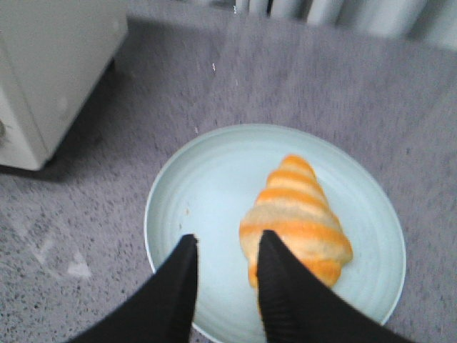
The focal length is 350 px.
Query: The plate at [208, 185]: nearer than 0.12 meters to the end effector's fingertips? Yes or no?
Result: no
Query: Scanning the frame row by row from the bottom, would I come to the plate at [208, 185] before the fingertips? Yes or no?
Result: no
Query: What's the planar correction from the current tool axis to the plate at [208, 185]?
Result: left: 0.018 meters and down: 0.056 meters
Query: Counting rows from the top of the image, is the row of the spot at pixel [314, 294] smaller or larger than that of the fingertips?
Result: larger
